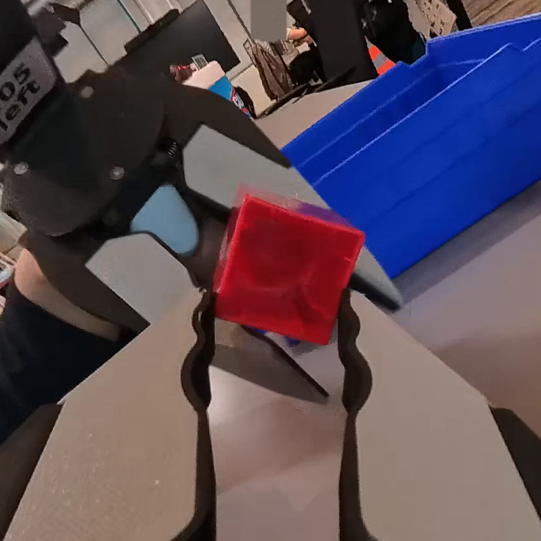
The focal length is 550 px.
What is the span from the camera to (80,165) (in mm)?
221

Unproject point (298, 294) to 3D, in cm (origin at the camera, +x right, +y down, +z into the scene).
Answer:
(0.7, 0.7, 13.8)

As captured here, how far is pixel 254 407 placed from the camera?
0.396 metres

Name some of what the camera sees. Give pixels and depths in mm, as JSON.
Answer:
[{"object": "red block", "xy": [286, 277], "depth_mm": 138}]

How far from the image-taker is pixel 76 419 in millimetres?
88

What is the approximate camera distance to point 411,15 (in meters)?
4.534

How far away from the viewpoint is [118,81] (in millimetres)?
234

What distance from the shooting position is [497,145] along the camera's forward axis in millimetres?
410

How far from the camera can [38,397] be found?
1.027ft

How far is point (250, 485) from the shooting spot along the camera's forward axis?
0.322 m
